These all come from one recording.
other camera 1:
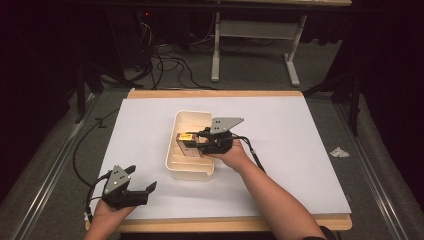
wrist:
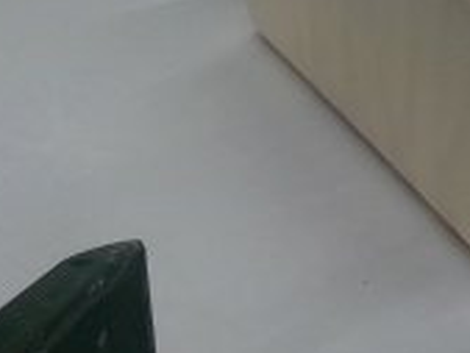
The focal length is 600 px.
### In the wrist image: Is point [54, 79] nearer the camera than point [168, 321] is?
No.

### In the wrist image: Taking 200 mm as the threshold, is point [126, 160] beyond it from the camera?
Yes.

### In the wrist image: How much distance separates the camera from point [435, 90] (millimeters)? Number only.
169

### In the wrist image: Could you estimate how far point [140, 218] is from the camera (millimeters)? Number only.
230

